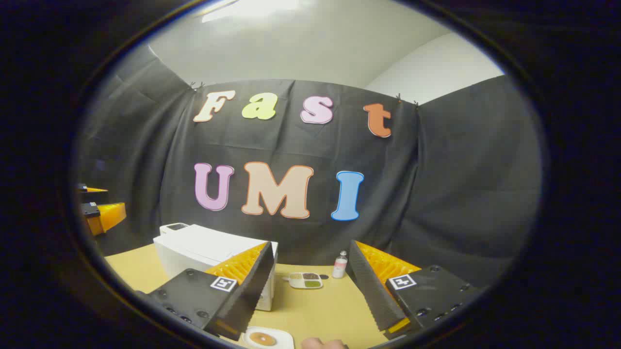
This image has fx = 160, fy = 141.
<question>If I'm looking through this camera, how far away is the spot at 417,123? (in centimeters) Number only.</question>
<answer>88.8</answer>
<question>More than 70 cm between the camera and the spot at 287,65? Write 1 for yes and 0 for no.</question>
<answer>1</answer>
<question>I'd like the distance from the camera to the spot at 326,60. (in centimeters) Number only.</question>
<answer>140.4</answer>
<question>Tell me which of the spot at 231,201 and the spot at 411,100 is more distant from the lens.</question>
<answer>spot at 411,100</answer>
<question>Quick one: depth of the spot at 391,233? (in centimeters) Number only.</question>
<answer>85.5</answer>
